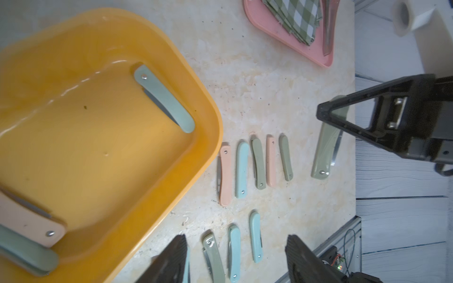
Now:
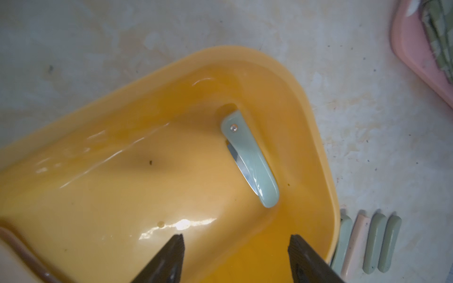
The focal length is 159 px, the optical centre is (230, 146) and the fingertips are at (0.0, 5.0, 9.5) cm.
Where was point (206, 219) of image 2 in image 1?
[143, 147]
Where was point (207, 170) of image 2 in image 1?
[133, 110]
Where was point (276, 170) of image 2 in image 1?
[185, 104]
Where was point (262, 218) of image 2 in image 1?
[189, 142]
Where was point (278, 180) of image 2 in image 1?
[189, 110]
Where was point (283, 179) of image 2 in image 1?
[191, 108]
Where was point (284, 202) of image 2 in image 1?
[199, 126]
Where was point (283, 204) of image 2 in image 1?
[199, 128]
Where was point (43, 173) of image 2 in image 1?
out of view
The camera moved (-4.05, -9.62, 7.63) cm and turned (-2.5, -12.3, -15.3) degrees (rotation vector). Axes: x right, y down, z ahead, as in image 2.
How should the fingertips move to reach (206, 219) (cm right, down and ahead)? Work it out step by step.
Match in image 1: (143, 147)
Lens distortion: small
With the camera's turn undone = (143, 147) rotated by (2.5, 12.3, 15.3) degrees = (186, 123)
Disparity in y = 123 - 219 = -96 px
Pixels from centre = 123 - 146 = -23 px
Depth = (focal length × move down - pixels from centre × move ahead) / disparity = (159 × (-9.62) - (-23) × 7.63) / (-96) = (-1529.58 - (-175.49)) / (-96) = -1354.09 / (-96) = 14.1 cm
Right of the camera ≈ -2.1 cm
Down from the camera ≈ 6.1 cm
From the fingertips = (right, down, depth) - fingertips = (-2.1, 6.1, 14.1) - (0.0, 5.0, 9.5) = (-2.1, 1.1, 4.6) cm
Between the fingers? no
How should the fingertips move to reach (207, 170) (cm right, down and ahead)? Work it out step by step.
Match in image 1: (133, 110)
Lens distortion: small
With the camera's turn undone = (133, 110) rotated by (2.5, 12.3, 15.3) degrees = (186, 88)
Disparity in y = 88 - 170 = -82 px
Pixels from centre = 88 - 146 = -58 px
Depth = (focal length × move down - pixels from centre × move ahead) / disparity = (159 × (-9.62) - (-58) × 7.63) / (-82) = (-1529.58 - (-442.54)) / (-82) = -1087.04 / (-82) = 13.3 cm
Right of the camera ≈ -1.9 cm
Down from the camera ≈ 1.8 cm
From the fingertips = (right, down, depth) - fingertips = (-1.9, 1.8, 13.3) - (0.0, 5.0, 9.5) = (-1.9, -3.2, 3.8) cm
Between the fingers? no
